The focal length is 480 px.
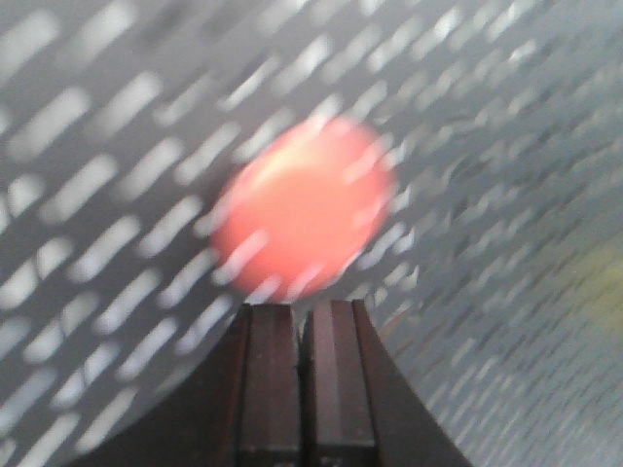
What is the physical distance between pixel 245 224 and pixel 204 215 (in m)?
0.024

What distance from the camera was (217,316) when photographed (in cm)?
16.2

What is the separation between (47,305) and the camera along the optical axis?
0.444ft

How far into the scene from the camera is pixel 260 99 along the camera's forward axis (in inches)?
5.70

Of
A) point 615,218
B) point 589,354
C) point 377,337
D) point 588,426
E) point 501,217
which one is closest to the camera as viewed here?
point 377,337

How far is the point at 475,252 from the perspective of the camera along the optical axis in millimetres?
204

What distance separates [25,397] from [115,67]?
0.097 metres

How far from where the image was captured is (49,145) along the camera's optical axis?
0.413 feet

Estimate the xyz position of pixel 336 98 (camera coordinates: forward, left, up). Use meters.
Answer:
(0.154, -0.012, 0.037)

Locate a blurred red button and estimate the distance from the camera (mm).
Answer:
(303, 208), 136 mm

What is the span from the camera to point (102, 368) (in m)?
0.147

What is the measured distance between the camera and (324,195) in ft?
0.455

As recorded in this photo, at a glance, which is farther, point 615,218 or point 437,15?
point 615,218

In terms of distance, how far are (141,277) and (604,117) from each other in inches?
8.25

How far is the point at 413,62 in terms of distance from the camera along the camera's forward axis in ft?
0.526

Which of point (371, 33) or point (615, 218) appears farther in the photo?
point (615, 218)

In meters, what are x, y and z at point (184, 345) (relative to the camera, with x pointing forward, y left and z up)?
(0.159, 0.038, -0.044)

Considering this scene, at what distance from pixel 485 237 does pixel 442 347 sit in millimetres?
53
